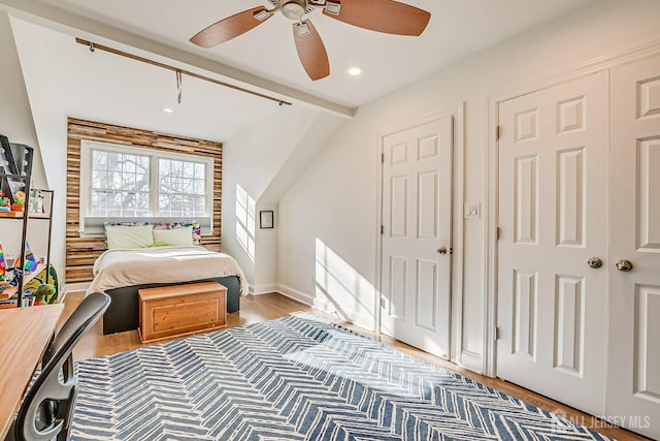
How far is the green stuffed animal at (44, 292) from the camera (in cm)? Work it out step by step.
Endpoints: (32, 292), (55, 292)
Actual size ~ 18.4 cm
Size in pixels = 55 - 32 = 23 px
Focal length ~ 310 px
Distance from the camera = focal length * actual size / size in pixels = 310 * 18.4 / 23 = 248.0 cm
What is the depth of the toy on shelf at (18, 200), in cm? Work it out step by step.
Endpoints: (19, 191), (17, 211)
Actual size ~ 14.5 cm
Size in pixels = sqrt((19 - 17)**2 + (211 - 191)**2) = 20 px
Distance from the camera = focal length * actual size / size in pixels = 310 * 14.5 / 20 = 224.8 cm
